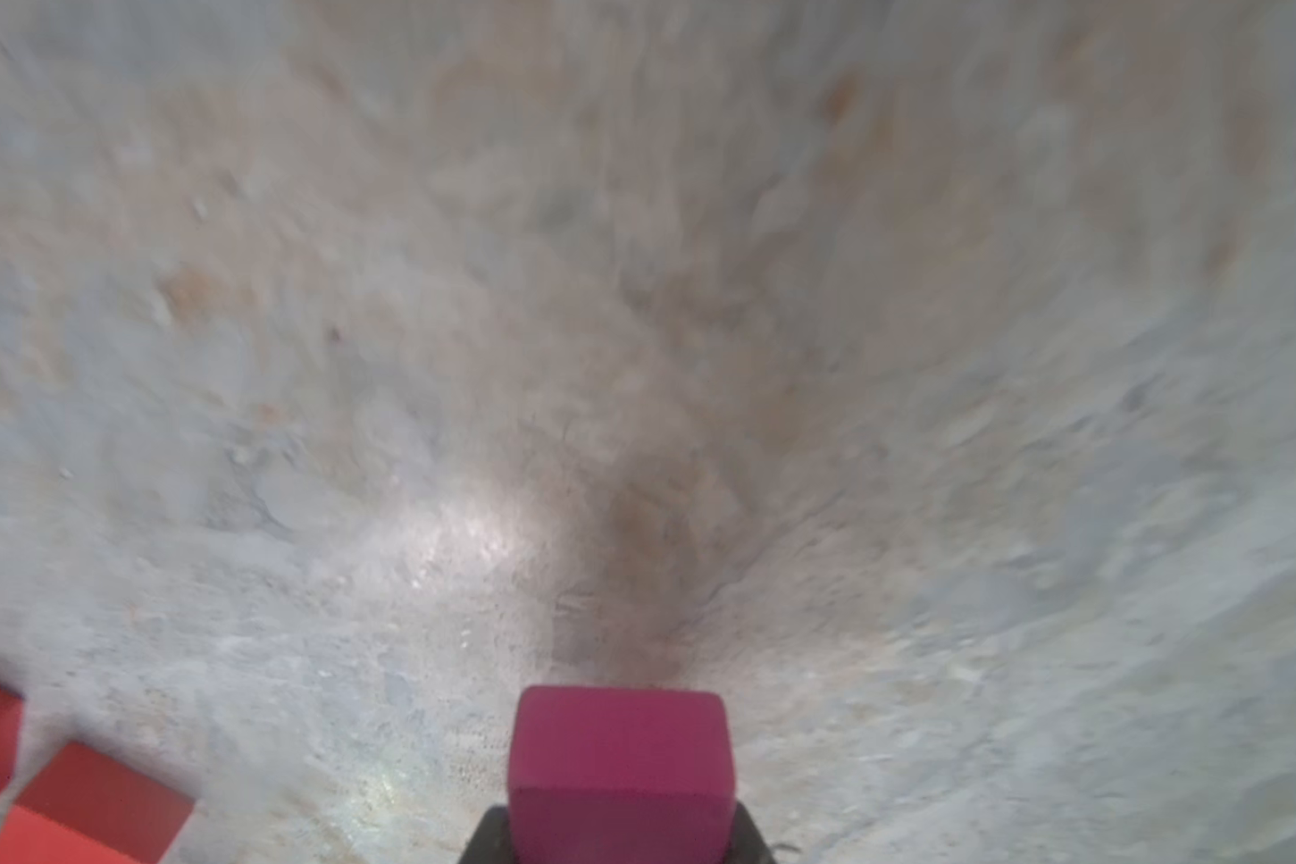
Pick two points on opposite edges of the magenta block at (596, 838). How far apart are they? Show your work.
Actual size: about 3.0 cm
Edges: (513, 838), (728, 838)
Size in pixels = 728 - 513 = 215 px
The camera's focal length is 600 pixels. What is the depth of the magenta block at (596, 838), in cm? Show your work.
Depth = focal length * actual size / size in pixels = 600 * 3.0 / 215 = 8.4 cm
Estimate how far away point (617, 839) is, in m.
0.08
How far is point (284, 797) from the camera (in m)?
0.14
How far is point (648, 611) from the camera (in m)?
0.11
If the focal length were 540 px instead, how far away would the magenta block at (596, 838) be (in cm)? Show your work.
Depth = focal length * actual size / size in pixels = 540 * 3.0 / 215 = 7.5 cm
